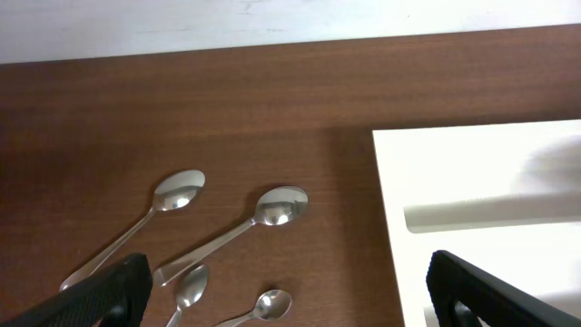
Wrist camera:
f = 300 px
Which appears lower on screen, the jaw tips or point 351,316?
point 351,316

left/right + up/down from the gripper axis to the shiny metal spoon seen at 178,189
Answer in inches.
left by 5.2in; down by 4.1in

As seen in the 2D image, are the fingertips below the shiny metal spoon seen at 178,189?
yes

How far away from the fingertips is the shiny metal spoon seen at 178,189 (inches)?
approx 11.0in

